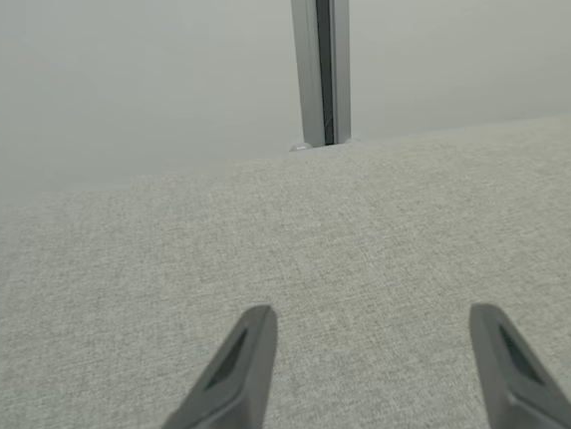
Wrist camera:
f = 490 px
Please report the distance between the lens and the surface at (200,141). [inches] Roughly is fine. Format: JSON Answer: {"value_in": 27}
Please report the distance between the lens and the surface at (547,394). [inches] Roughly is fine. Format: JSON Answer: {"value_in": 3}
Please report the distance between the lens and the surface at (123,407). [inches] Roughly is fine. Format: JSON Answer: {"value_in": 7}
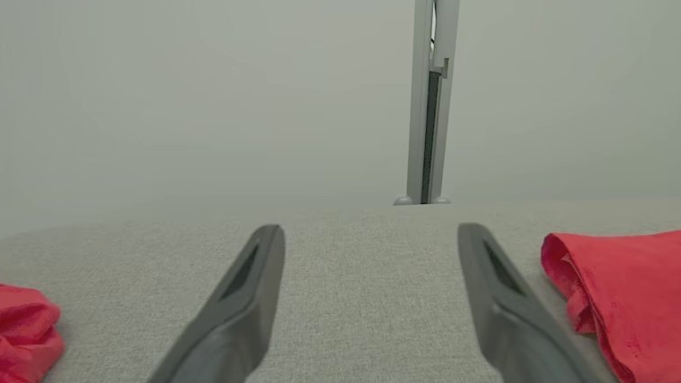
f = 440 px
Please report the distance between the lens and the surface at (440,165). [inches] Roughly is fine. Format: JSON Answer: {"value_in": 33}
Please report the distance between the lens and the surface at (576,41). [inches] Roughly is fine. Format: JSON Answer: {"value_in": 30}
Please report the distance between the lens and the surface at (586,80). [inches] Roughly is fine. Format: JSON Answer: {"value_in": 31}
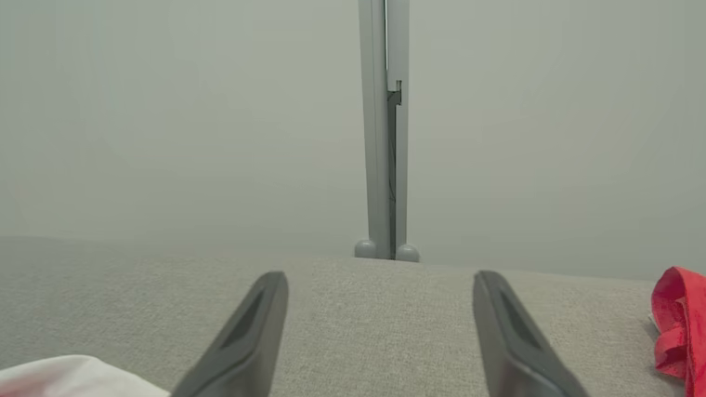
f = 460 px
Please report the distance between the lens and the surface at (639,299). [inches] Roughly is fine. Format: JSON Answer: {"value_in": 14}
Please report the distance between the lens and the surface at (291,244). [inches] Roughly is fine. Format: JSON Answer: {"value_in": 33}
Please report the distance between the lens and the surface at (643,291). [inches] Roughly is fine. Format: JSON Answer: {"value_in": 15}
